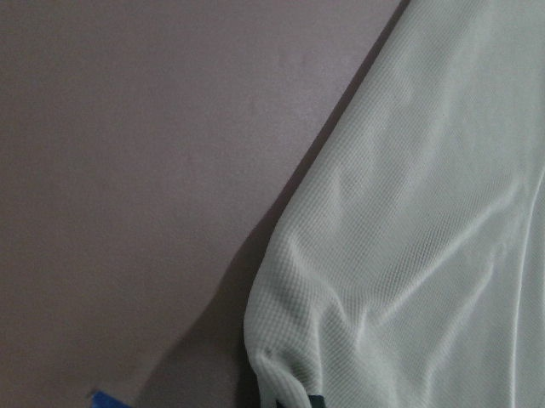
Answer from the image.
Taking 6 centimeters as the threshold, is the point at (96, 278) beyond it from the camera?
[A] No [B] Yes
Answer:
B
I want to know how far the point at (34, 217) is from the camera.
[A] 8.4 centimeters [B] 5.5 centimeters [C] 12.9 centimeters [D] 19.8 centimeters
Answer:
C
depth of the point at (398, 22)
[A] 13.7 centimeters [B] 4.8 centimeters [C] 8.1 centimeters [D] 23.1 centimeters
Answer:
D
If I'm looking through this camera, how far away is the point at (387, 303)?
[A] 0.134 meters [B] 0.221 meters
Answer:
B
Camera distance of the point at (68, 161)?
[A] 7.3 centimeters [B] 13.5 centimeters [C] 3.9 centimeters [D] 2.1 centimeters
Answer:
B
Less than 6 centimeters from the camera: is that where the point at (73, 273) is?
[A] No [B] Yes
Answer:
A
